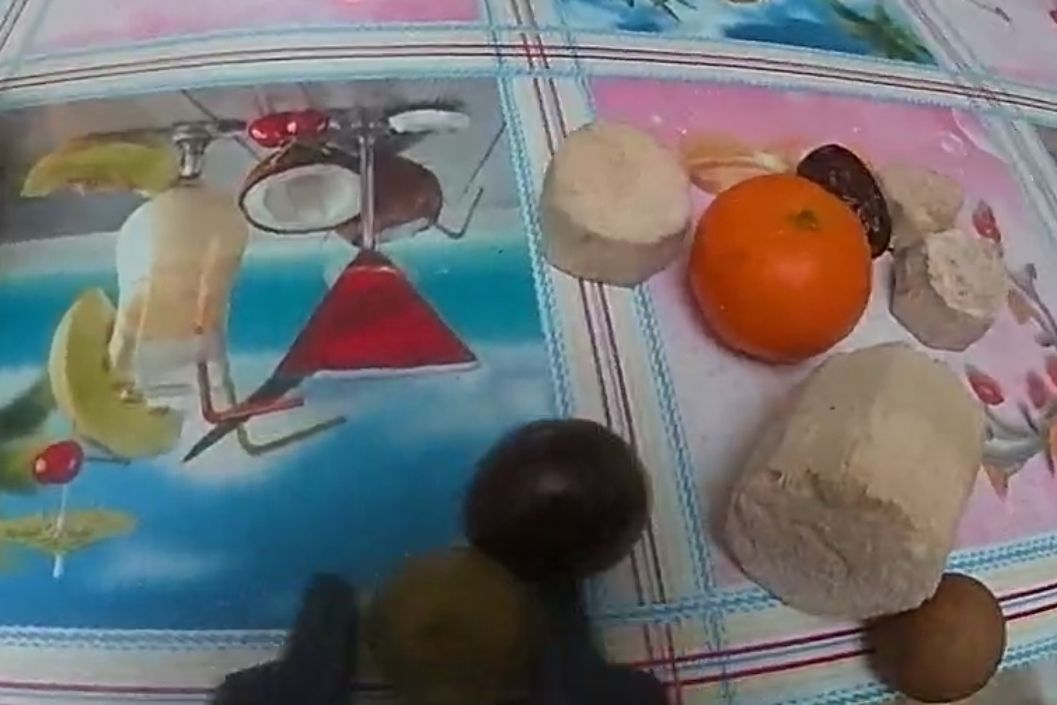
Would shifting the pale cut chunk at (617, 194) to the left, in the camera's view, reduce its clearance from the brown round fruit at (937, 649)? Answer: no
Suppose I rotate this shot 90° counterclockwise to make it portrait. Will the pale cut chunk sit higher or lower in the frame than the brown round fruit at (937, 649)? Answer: lower
